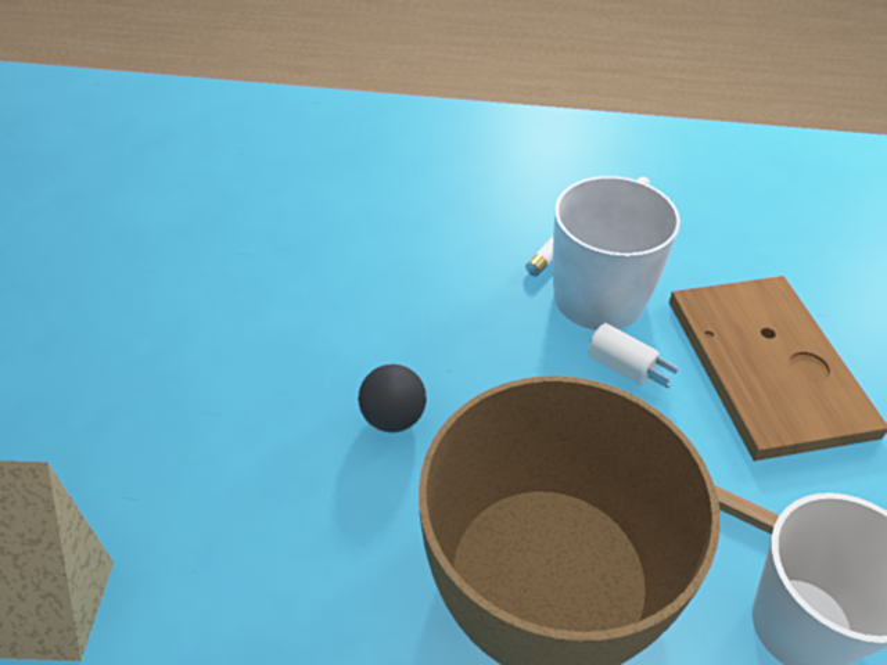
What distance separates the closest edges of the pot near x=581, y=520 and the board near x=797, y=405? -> 102 millimetres
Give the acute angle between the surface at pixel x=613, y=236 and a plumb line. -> 7 degrees
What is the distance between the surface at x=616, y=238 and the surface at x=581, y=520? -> 249 millimetres
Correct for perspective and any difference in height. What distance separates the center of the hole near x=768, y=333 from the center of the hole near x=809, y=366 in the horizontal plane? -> 39 millimetres
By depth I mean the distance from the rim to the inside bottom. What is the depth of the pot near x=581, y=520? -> 98 millimetres
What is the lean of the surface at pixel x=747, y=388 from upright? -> 90 degrees
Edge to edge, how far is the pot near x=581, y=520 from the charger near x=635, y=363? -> 96 millimetres
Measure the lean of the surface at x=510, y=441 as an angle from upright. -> 9 degrees
